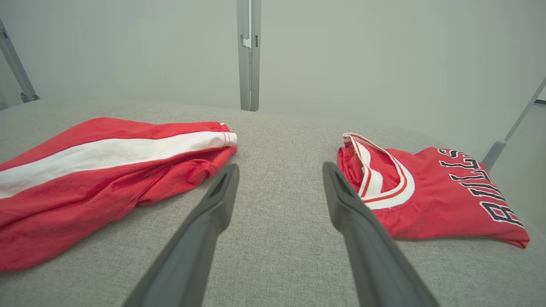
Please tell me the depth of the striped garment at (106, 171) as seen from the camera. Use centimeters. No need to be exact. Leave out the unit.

21

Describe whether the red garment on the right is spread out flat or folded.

Folded or bunched up

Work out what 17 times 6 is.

102

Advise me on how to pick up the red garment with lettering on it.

Pinch a raised fold of the fabric gently and lift it slowly so it doesn't snag or slip.

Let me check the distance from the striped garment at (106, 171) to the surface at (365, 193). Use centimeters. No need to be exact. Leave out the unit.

28

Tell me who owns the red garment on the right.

The photo can't tell me that.

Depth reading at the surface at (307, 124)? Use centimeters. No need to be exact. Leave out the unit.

45

